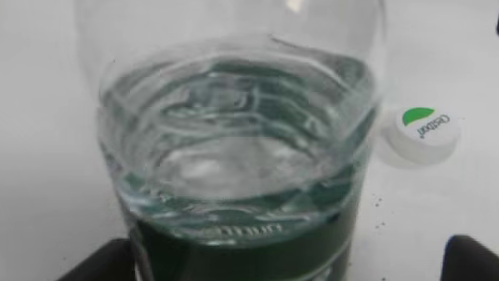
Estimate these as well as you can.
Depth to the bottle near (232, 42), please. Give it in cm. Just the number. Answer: 30.1
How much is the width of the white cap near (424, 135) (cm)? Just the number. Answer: 3.0
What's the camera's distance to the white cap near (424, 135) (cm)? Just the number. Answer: 21.5
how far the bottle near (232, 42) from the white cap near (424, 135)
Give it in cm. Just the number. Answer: 14.4
